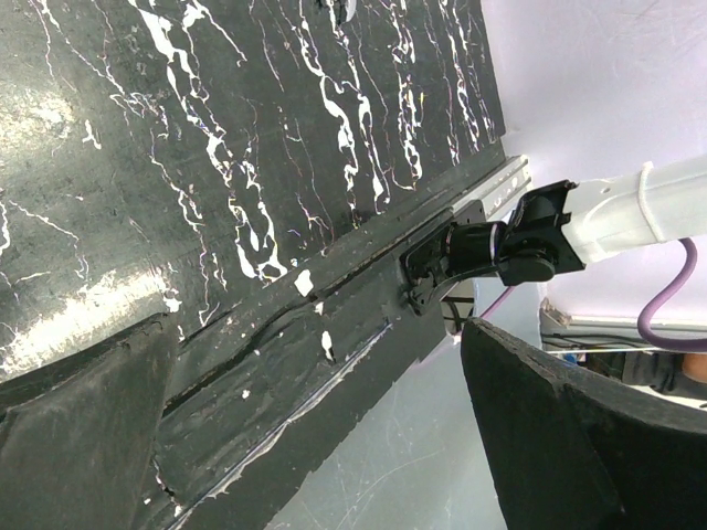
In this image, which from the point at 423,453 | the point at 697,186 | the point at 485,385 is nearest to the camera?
the point at 485,385

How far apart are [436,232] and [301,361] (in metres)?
0.233

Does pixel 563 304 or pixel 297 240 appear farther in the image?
pixel 563 304

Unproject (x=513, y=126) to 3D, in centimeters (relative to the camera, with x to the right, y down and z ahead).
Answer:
(24.3, -21.1, 74.4)

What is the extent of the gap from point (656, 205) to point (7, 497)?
0.446 m

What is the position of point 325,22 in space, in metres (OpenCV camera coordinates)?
(-0.025, -0.211, 0.414)

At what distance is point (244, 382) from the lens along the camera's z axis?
0.337 meters

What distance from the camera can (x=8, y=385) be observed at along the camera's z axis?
8.6cm

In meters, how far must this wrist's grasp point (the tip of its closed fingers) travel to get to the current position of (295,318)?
0.234

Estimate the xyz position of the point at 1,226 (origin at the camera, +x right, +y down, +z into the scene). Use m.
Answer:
(-0.172, -0.019, 0.221)

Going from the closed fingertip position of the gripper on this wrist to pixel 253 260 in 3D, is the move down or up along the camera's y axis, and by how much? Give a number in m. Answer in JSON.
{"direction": "up", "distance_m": 0.023}

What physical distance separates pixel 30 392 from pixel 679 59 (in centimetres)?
74.0

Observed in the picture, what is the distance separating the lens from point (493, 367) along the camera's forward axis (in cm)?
12.5

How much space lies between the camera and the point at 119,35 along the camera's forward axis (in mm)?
270

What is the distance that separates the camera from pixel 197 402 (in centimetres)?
30.7

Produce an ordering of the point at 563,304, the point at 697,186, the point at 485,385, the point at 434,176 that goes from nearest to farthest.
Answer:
the point at 485,385 < the point at 697,186 < the point at 434,176 < the point at 563,304

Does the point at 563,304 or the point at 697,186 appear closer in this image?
the point at 697,186

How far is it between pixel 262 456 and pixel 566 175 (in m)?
0.619

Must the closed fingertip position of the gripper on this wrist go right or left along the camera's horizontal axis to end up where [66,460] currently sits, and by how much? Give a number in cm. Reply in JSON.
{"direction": "left", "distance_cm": 4.1}

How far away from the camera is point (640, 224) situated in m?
0.408

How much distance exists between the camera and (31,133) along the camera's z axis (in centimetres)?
23.3

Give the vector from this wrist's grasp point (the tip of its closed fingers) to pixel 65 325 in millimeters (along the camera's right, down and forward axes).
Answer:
(-141, 13, 94)

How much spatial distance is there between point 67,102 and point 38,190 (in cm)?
5.2

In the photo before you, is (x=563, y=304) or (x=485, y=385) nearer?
(x=485, y=385)

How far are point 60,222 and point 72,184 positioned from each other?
22 mm

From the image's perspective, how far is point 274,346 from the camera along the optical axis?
0.361 metres

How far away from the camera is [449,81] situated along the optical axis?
590 millimetres
